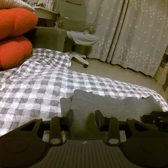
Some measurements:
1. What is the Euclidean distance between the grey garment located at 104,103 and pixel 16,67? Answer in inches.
12.4
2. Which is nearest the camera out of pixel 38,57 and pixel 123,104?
pixel 123,104
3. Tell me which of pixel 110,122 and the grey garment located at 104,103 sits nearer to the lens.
pixel 110,122
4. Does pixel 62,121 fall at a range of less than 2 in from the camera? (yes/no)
no
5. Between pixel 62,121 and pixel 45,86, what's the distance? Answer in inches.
5.8
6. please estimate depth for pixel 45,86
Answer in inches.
8.8
